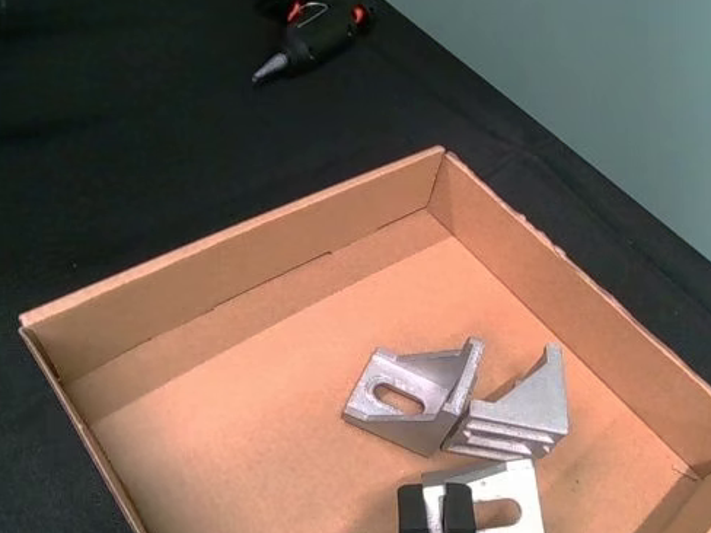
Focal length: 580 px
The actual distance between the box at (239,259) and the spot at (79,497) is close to eleven centimetres.
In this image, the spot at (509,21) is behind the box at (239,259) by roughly forty-five centimetres.
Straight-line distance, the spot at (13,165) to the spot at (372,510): twenty-four centimetres.
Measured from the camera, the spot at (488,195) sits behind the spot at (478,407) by eight centimetres.
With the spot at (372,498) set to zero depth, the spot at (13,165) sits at eight centimetres.
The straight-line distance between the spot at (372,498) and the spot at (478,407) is five centimetres.
